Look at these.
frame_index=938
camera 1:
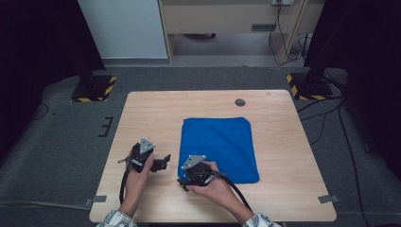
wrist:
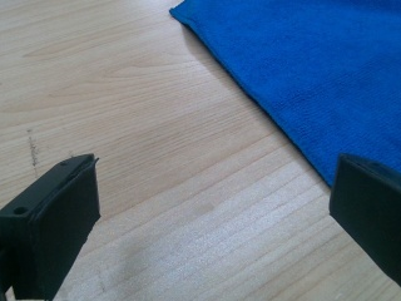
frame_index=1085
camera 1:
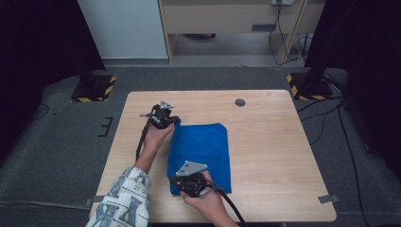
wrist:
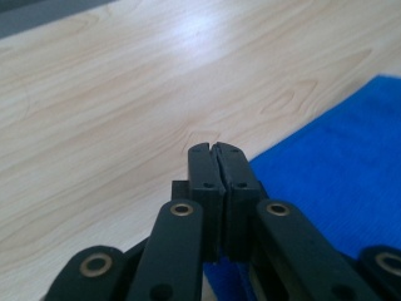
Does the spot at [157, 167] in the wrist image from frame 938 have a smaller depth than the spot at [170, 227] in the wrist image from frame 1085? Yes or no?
no
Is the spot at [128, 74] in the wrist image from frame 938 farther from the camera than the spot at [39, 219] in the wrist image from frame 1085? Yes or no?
yes
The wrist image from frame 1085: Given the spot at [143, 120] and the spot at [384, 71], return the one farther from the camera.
the spot at [384, 71]
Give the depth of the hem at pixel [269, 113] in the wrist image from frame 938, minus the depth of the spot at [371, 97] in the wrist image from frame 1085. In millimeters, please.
-43 millimeters
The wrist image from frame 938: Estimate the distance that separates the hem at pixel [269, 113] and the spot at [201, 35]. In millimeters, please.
92 millimeters
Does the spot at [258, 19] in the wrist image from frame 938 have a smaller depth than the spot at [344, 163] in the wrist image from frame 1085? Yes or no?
no
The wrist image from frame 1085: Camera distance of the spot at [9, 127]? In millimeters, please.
186 millimeters
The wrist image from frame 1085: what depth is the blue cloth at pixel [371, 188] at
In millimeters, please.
178 millimeters
